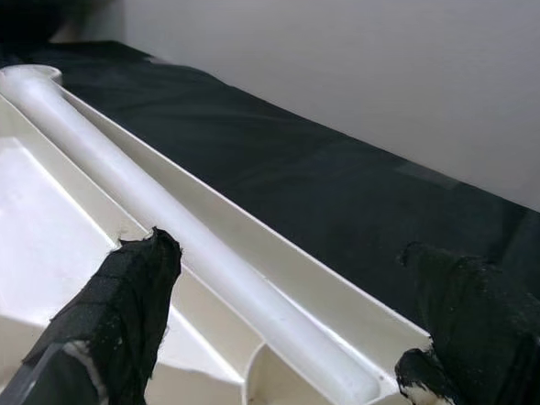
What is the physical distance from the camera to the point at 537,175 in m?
0.388

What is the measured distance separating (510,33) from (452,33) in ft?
0.178

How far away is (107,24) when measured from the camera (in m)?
0.828

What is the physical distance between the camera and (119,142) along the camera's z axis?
1.014 feet

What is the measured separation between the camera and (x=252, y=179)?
358 mm

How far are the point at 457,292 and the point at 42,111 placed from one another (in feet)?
1.185

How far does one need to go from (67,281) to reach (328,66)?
0.417m

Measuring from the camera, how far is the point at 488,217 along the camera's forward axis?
1.199 ft

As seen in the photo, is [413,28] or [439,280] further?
[413,28]

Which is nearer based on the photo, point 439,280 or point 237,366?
point 439,280

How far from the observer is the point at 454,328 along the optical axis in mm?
79

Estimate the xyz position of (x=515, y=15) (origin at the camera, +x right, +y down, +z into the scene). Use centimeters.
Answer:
(23.7, -18.1, 36.1)

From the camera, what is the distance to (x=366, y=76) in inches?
18.68

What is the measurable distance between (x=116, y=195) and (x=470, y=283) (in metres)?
0.241

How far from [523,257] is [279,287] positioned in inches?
9.12

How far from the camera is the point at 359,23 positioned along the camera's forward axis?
0.458m

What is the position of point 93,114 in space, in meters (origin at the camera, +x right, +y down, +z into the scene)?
(-0.157, -0.077, 0.332)

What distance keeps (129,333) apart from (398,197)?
340 millimetres

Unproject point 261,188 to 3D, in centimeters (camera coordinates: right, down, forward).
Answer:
(-0.8, -1.3, 34.5)

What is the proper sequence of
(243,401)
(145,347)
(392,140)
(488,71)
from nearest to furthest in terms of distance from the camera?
1. (145,347)
2. (243,401)
3. (488,71)
4. (392,140)

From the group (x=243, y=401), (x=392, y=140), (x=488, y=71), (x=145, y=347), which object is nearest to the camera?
(x=145, y=347)

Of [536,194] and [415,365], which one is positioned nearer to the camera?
[415,365]

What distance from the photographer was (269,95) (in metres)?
0.577
